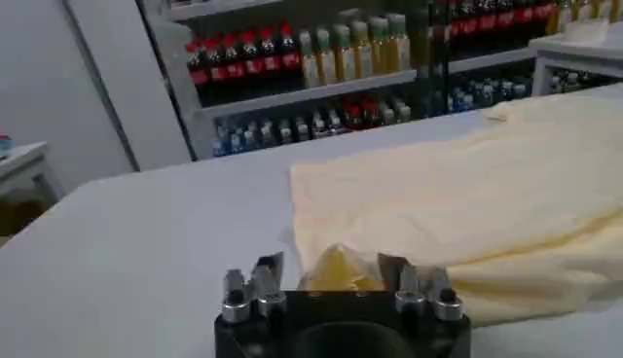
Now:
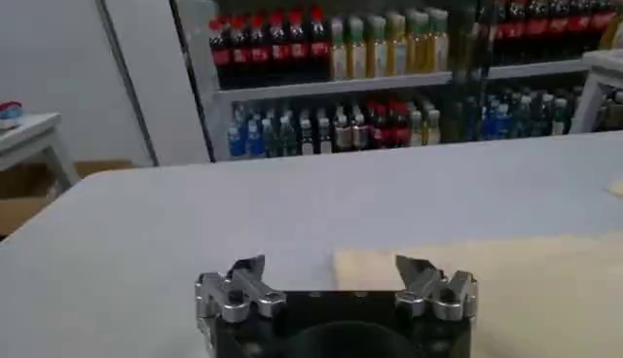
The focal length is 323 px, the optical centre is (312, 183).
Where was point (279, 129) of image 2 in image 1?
[261, 140]
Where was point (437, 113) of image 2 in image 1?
[408, 109]
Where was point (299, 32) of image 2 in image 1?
[270, 46]
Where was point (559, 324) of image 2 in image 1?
[481, 237]
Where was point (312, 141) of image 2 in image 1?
hidden
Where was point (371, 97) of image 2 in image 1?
[345, 101]
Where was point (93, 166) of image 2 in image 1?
hidden
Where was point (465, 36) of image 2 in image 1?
[424, 36]
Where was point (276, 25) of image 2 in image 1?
[249, 42]
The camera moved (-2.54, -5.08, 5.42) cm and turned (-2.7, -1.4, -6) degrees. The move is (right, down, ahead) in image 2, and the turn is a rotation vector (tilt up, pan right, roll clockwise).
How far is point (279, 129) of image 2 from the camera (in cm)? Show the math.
Same point in image 1: (261, 140)
Lens distortion: small
Without the rotation = (261, 140) rotated by (2.7, 1.4, 6) degrees = (274, 120)
Disparity in y = 120 - 129 = -9 px, too small to triangulate
Estimated depth ~ 130.1 cm
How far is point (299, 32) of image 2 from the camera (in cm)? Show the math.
Same point in image 1: (270, 46)
Lens distortion: small
Without the rotation = (270, 46) rotated by (2.7, 1.4, 6) degrees = (293, 25)
Disparity in y = 25 - 32 = -7 px, too small to triangulate
Estimated depth ~ 112.6 cm
